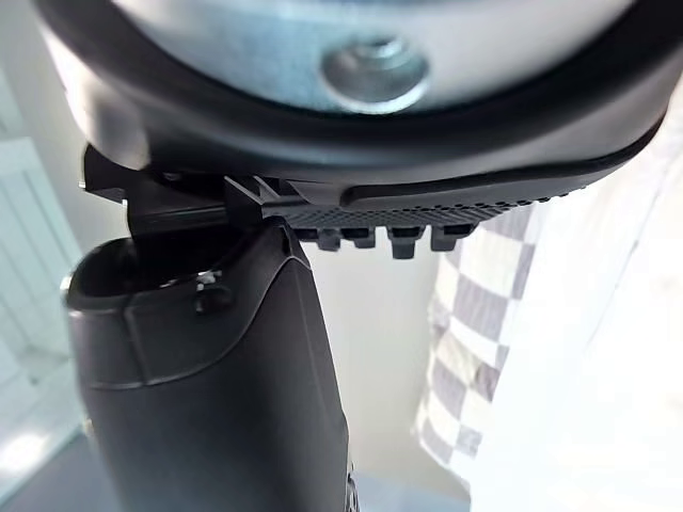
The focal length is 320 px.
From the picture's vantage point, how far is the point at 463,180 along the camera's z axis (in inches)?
2.73

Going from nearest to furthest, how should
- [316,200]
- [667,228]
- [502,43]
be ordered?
[502,43] < [316,200] < [667,228]

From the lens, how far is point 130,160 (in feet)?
0.208

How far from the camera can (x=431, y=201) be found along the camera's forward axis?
3.03 inches

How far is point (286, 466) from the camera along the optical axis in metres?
0.065

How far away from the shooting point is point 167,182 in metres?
0.067

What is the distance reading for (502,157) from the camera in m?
0.061

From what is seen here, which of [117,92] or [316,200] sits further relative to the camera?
[316,200]

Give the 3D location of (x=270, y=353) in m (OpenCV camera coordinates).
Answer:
(-0.015, 0.018, 0.064)

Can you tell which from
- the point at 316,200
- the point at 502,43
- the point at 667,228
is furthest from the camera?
the point at 667,228

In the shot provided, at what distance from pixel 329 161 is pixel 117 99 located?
0.119 feet

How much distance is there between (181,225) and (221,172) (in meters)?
0.014

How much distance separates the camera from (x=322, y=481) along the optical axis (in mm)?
76

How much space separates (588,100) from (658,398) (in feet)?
1.179

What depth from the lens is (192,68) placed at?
53mm

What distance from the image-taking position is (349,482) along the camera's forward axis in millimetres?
118

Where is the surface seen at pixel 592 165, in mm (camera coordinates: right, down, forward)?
(51, -20, 66)

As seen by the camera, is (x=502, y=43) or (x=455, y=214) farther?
(x=455, y=214)

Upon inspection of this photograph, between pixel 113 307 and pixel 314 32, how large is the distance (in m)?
0.052

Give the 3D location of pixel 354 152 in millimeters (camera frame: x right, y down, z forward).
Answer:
(1, -20, 59)
